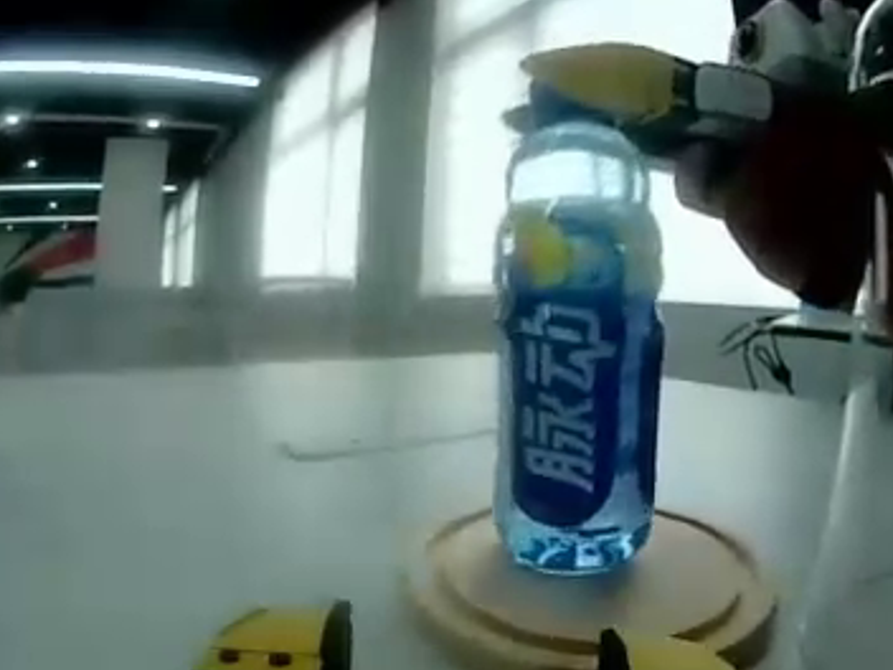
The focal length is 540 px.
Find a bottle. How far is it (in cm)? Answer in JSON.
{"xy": [577, 247], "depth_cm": 18.9}
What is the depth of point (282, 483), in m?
0.39
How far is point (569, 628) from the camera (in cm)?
17.8
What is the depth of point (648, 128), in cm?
19.3
